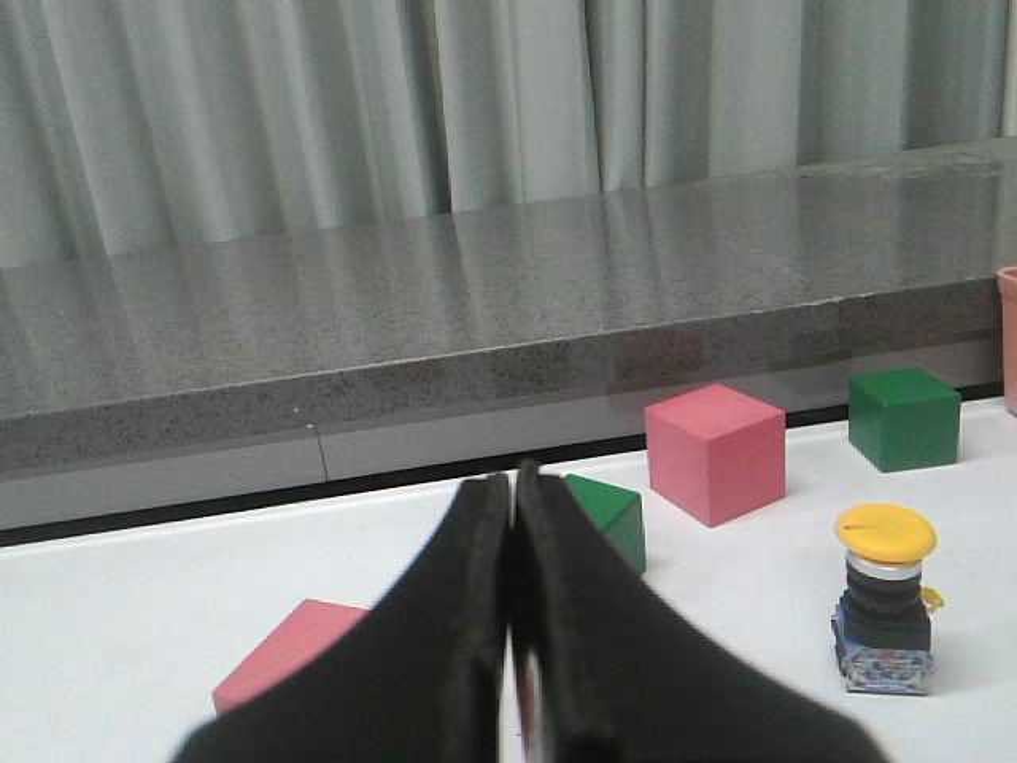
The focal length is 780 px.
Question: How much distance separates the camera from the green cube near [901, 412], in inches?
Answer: 19.4 inches.

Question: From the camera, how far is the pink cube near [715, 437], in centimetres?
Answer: 45.6 centimetres.

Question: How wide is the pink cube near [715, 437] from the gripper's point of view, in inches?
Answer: 3.2 inches.

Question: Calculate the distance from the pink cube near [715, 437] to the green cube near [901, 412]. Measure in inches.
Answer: 5.2 inches.

